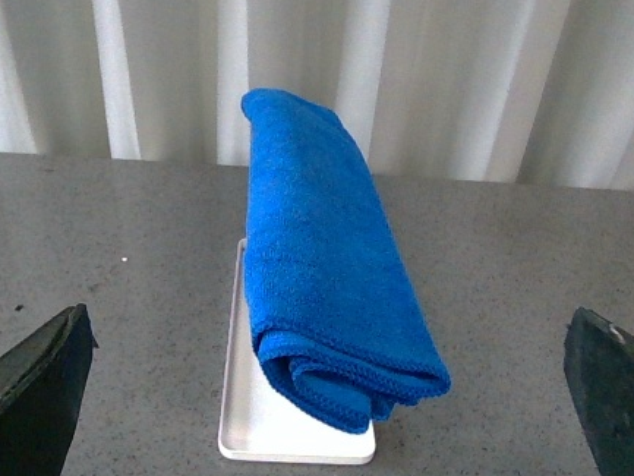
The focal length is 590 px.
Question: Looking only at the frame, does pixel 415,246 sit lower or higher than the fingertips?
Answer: higher

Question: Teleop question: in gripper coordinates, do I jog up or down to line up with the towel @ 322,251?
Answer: down

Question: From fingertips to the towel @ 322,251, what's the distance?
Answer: 10.0 inches

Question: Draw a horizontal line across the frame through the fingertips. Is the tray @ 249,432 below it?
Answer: yes

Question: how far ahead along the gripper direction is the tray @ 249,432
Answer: 7.7 inches

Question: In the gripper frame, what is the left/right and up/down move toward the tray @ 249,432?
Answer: left: 0.9 inches and down: 10.5 inches

